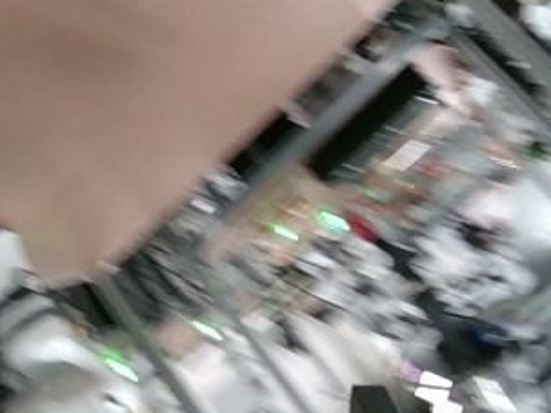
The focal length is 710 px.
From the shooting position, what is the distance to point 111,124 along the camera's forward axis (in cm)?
119.9

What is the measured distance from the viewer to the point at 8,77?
869 millimetres

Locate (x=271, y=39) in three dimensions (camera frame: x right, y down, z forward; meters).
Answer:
(-0.009, -0.331, 1.385)

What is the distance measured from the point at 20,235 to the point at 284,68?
680 mm

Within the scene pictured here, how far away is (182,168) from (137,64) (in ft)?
1.942

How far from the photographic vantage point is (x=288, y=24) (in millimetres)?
1383

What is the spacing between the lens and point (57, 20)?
843 millimetres

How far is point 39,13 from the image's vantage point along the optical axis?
806mm

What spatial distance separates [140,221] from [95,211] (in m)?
0.288

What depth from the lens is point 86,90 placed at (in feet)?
3.409

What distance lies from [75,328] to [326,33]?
0.836 meters

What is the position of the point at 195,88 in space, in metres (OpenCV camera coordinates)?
(-0.153, -0.225, 1.321)

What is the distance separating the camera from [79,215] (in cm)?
144.8

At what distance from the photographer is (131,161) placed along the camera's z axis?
1.398 meters

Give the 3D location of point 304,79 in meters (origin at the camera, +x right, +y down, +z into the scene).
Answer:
(0.069, -0.317, 1.754)

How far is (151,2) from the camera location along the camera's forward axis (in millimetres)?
967
